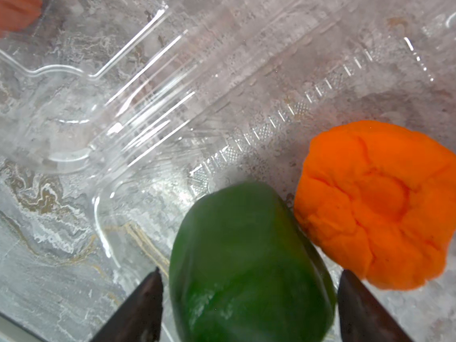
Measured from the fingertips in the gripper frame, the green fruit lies 0.0 inches right, 0.3 inches up and 0.1 inches back.
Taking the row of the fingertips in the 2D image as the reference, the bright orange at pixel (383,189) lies above it.
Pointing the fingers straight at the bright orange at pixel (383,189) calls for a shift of 1.9 inches right and 1.1 inches up.
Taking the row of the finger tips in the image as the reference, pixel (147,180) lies above it.
